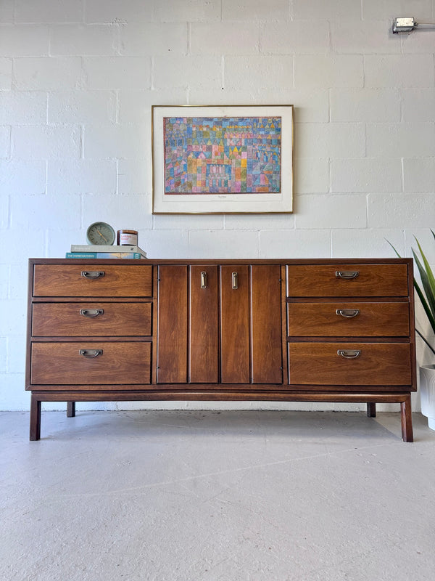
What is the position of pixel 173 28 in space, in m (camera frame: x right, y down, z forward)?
(-0.27, -1.63, 2.12)

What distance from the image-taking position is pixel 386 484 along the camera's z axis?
1142 millimetres

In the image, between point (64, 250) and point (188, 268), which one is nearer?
point (188, 268)

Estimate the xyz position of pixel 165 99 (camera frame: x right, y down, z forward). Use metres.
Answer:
(-0.32, -1.19, 2.12)

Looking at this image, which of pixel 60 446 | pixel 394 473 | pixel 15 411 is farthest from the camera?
pixel 15 411

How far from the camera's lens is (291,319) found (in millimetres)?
1555

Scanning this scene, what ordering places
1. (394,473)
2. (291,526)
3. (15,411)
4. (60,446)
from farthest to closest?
(15,411), (60,446), (394,473), (291,526)

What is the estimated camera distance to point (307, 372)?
1.53m

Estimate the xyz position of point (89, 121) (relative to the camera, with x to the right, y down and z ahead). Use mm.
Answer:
(-805, -1060, 2137)

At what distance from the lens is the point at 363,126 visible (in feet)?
6.91

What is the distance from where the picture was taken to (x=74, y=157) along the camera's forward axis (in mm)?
2131

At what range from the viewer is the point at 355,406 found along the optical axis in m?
2.04

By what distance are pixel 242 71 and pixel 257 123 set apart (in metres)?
0.34

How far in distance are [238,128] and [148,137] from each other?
0.56 metres

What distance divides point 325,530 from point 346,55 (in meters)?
2.46

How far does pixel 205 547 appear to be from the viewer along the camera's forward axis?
83 centimetres

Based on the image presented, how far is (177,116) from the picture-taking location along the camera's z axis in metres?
2.10

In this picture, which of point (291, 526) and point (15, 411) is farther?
point (15, 411)

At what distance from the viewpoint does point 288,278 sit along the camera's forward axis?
1564 millimetres

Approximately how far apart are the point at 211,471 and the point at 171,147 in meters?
1.79

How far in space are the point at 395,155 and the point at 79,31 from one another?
213 cm

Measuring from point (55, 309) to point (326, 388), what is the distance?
1.28 meters

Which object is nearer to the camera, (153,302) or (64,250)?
(153,302)
